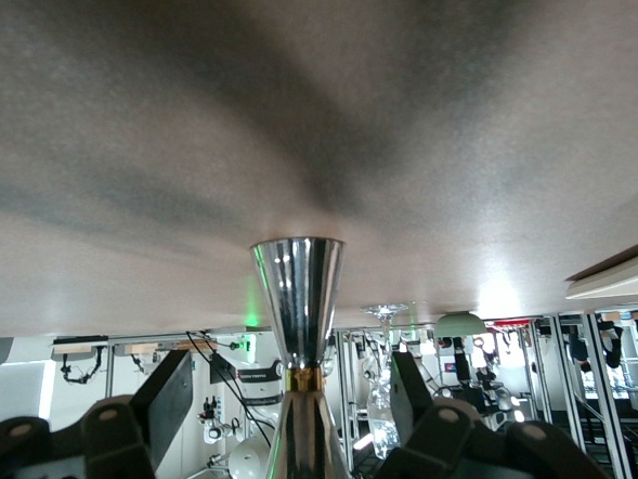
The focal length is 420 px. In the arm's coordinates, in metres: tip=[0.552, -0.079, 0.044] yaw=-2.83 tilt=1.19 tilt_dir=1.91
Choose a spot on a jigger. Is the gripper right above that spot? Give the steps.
Jigger: at (298, 284)
Going straight down, the gripper lands at: (290, 382)
Error right in the image ≈ 0.007 m
Error up in the image ≈ 0.020 m
Image right, in the arm's axes = (cos(yaw), sin(yaw)) = (cos(-2.83), sin(-2.83)) = (-0.952, -0.307)
Image up, in the arm's axes = (-sin(yaw), cos(yaw)) = (0.307, -0.952)
Move = error right * image right + error up * image up = 0.007 * (-0.952, -0.307) + 0.020 * (0.307, -0.952) = (-0.001, -0.021) m
Goal = tip + move = (0.552, -0.079) + (-0.001, -0.021) = (0.551, -0.100) m
Length of the move = sqrt((-0.001)^2 + (-0.021)^2) = 0.021 m
Lined up (within 0.02 m)? 0.021 >= 0.02, so no
